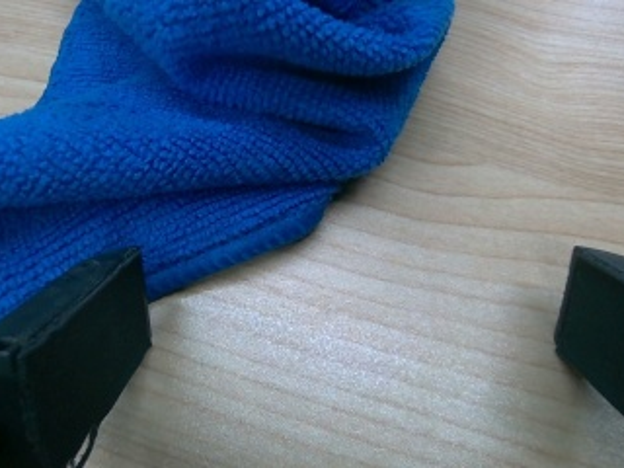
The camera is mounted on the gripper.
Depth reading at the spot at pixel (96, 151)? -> Depth: 8.3 cm.
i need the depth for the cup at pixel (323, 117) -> I can't spot any cup.
